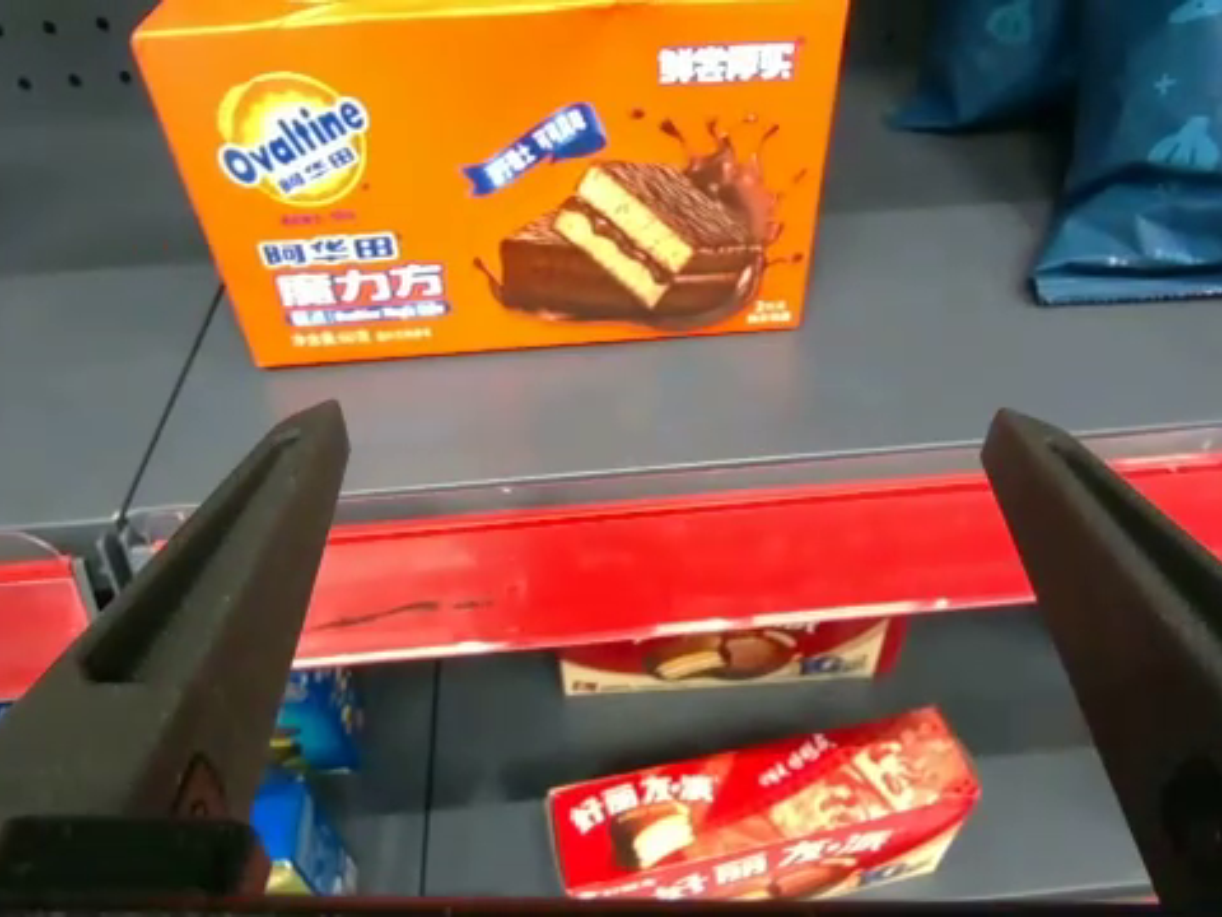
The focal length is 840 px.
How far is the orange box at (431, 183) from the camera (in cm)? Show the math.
Actual size ≈ 17.1 cm
Edges: (184, 183), (821, 183)
Size in the image = 821 - 184 = 637 px
Depth = focal length · actual size / size in the image = 840 · 17.1 / 637 = 22.5 cm
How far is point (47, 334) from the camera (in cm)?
28.3
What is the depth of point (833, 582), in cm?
23.1
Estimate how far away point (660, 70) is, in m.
0.208
